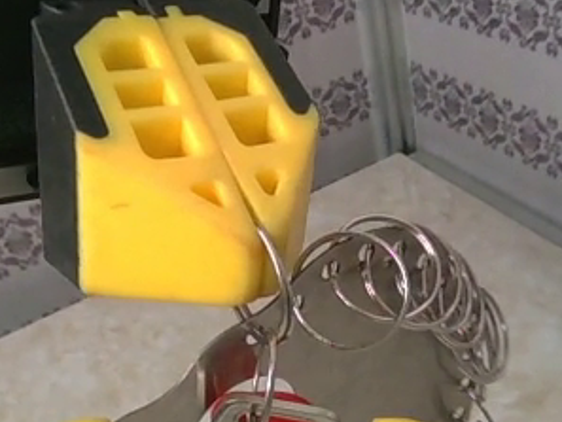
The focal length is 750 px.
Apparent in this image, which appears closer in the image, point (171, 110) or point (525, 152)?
point (171, 110)

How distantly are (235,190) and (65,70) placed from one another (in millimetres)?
42

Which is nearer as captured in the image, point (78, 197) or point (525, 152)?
point (78, 197)

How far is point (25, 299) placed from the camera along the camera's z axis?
0.835 meters

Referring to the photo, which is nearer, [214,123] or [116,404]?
[214,123]

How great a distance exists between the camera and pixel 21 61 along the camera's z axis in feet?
0.559

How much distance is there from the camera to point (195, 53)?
160 mm

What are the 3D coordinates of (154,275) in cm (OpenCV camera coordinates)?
(-2.3, 1.2, 13.6)

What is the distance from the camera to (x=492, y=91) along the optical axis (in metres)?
0.797

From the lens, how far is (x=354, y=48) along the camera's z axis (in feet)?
2.975

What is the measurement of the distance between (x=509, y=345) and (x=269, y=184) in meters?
0.562

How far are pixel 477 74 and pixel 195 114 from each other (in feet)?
2.339

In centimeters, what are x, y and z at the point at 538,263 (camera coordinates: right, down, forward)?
(24.3, 5.0, 72.2)

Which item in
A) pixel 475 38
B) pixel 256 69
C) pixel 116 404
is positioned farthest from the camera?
pixel 475 38

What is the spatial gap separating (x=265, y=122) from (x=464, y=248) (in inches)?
25.20

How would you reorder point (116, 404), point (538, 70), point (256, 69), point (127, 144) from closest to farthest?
point (127, 144)
point (256, 69)
point (116, 404)
point (538, 70)

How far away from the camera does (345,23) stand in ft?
2.908

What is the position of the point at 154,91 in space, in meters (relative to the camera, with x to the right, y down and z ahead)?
(-0.025, -0.024, 0.147)

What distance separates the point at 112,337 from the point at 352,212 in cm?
29.9

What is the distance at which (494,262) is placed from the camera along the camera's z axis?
737mm

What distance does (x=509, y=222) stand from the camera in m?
0.786

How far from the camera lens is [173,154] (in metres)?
0.143

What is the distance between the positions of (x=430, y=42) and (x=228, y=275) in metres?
0.775
